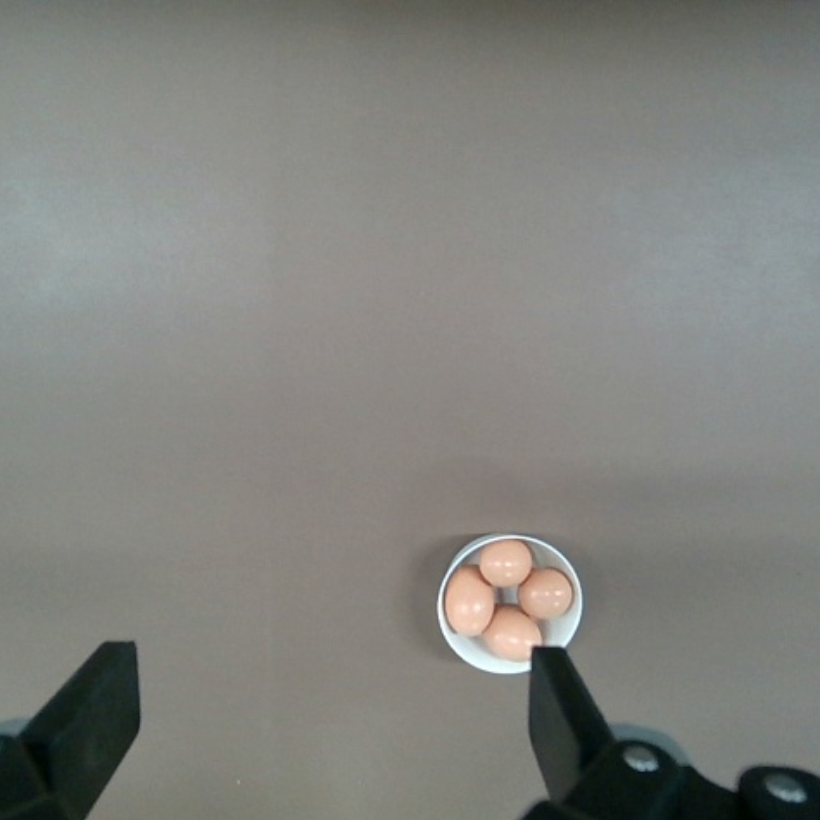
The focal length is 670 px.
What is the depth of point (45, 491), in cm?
56.9
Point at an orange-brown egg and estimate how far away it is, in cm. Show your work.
Location: (511, 634)
Edges: (499, 655), (526, 615)
Apparent size = √((526 − 499)² + (655 − 615)²) = 48 px
Physical size ≈ 3.8 cm
Depth = focal length × physical size ÷ apparent size = 670 × 3.8 ÷ 48 = 53.0 cm
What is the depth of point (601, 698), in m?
0.603
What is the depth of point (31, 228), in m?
0.540
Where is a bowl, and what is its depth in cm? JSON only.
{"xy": [558, 630], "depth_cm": 55.0}
